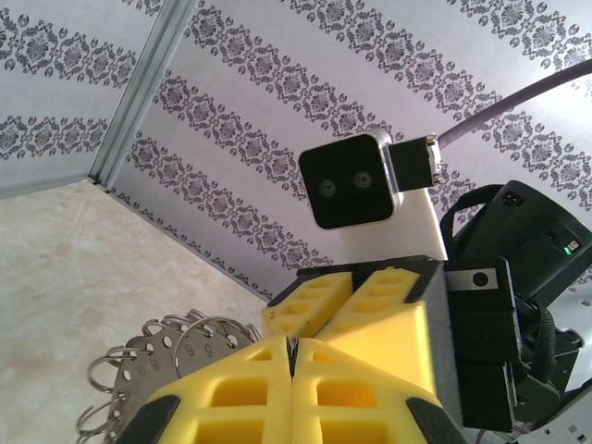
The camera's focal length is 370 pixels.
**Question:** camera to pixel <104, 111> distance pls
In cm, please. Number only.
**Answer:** 65.2

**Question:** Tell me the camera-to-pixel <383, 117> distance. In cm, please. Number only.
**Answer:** 63.2

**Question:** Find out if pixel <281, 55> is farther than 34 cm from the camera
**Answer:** yes

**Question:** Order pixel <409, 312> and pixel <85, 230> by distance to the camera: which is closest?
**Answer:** pixel <409, 312>

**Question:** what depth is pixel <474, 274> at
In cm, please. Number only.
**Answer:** 15.7

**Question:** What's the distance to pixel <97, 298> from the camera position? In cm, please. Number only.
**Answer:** 45.1

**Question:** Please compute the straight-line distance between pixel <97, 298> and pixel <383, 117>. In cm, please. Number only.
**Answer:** 52.2

